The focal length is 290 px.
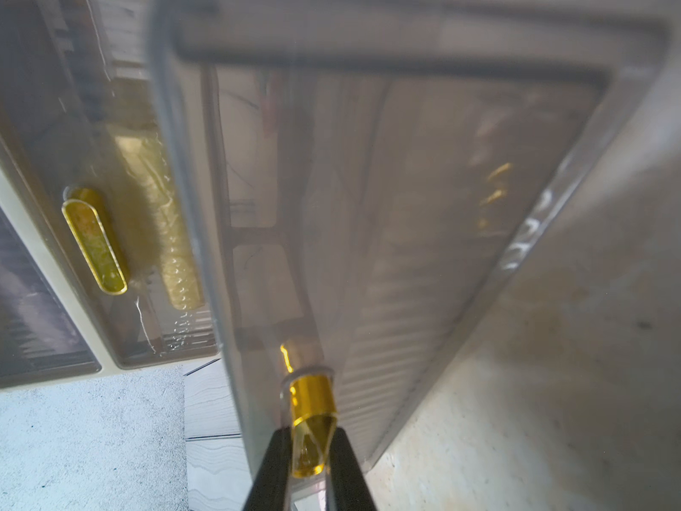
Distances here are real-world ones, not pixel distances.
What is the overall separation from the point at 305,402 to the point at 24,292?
0.556 feet

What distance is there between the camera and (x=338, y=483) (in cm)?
6.7

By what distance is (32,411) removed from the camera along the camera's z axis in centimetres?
50.2

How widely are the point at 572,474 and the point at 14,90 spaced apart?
0.673 ft

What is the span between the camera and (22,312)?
0.462 ft

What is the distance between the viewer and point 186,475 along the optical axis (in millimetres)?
561

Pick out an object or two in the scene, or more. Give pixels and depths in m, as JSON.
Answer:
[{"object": "yellow roll", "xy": [169, 222], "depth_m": 0.138}]

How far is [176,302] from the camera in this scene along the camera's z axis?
0.167m

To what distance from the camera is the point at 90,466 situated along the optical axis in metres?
0.500

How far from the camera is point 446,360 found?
10.2 centimetres

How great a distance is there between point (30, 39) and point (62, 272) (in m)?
0.095

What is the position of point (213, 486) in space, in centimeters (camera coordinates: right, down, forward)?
(-27.5, 46.3, 57.1)

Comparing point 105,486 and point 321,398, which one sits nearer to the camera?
point 321,398

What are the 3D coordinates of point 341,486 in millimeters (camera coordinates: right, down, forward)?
(0, 51, 66)

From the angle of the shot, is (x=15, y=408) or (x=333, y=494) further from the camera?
(x=15, y=408)

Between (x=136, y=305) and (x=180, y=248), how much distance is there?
0.048 metres

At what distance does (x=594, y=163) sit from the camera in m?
0.063

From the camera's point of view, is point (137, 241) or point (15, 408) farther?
point (15, 408)
